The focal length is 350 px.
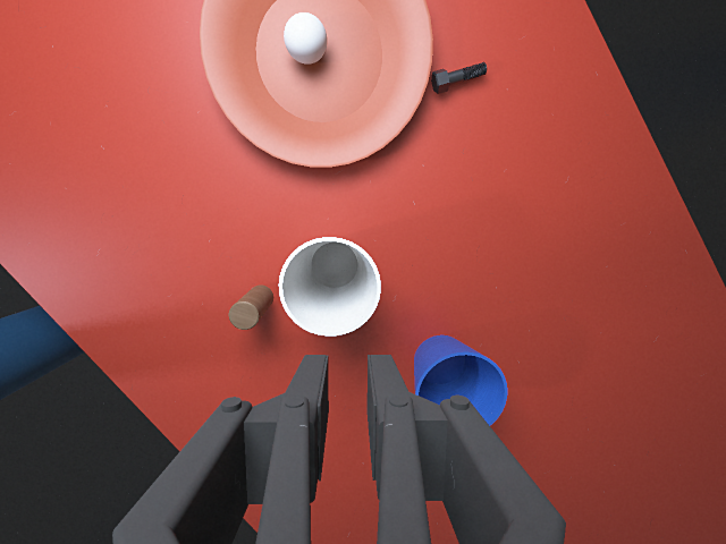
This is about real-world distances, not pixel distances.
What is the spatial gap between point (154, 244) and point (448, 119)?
34.1 centimetres

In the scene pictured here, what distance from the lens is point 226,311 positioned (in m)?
0.393

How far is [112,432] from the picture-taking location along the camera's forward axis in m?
1.261

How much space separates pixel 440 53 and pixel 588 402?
0.446 m

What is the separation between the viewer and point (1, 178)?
1.167 feet

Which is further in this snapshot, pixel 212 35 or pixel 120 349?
pixel 120 349

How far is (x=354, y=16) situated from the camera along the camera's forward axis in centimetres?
33.9

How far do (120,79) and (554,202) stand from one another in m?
0.469

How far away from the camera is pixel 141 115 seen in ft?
1.150

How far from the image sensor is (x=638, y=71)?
1109 mm

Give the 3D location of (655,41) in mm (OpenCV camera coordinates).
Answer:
(921, -728, 1094)

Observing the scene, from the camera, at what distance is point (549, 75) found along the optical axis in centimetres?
36.1

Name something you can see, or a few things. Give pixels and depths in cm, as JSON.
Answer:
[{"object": "ball", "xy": [305, 37], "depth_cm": 30.6}, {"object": "cup", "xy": [329, 286], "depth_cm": 38.9}, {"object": "plate", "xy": [327, 91], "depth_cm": 35.0}, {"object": "cylinder", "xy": [251, 307], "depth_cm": 32.2}, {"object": "bolt", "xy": [455, 76], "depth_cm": 34.3}]

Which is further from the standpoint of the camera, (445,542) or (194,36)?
(445,542)

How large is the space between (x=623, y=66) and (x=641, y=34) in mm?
102

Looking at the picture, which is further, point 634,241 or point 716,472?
point 716,472

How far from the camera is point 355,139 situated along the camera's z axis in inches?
13.80

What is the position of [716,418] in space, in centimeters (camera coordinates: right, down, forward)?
(45.9, 19.1, 45.0)
